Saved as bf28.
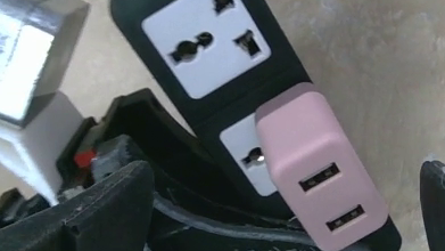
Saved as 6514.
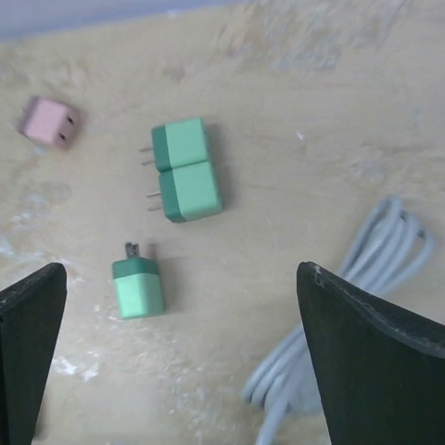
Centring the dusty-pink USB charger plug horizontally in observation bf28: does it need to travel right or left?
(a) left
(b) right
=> (a) left
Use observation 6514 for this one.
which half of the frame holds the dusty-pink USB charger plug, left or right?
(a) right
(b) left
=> (b) left
